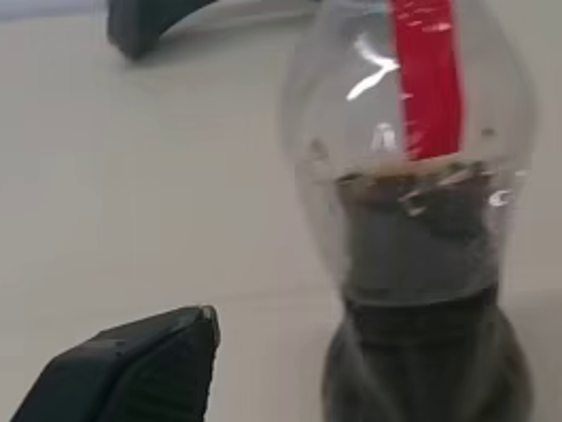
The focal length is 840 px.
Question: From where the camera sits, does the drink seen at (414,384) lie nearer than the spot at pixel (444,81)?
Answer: no

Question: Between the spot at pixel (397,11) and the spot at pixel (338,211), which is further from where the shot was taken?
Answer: spot at pixel (338,211)

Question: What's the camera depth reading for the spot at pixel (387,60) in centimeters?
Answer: 15.2

